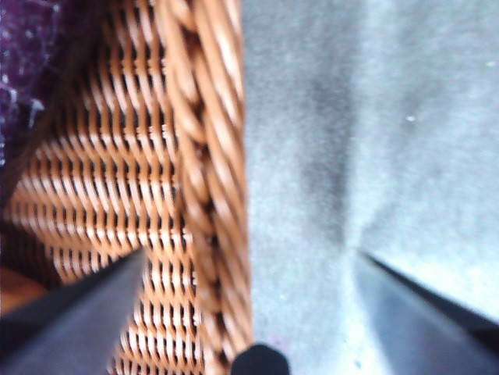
[request] aim check on the basket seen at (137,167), tolerance 30 mm
[reply] no
